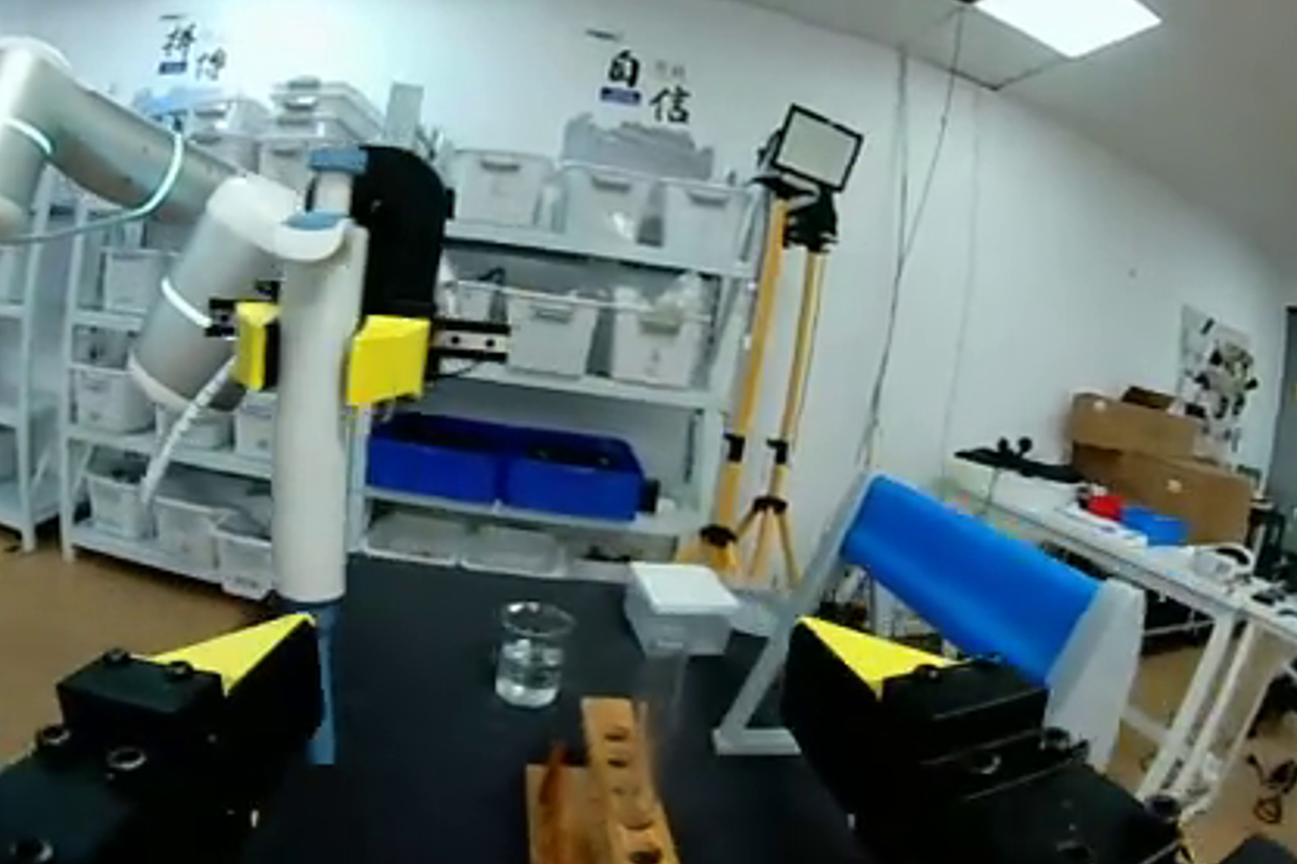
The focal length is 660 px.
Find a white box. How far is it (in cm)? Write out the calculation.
Location: (550, 322)
Edge pixels: (545, 373), (553, 296)
Size in the image = √((553 − 545)² + (373 − 296)²) = 77 px
Physical size ≈ 22.9 cm
Depth = focal length × physical size ÷ size in the image = 660 × 22.9 ÷ 77 = 196.3 cm
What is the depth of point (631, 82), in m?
2.424
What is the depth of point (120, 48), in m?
2.275
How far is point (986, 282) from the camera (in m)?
2.591
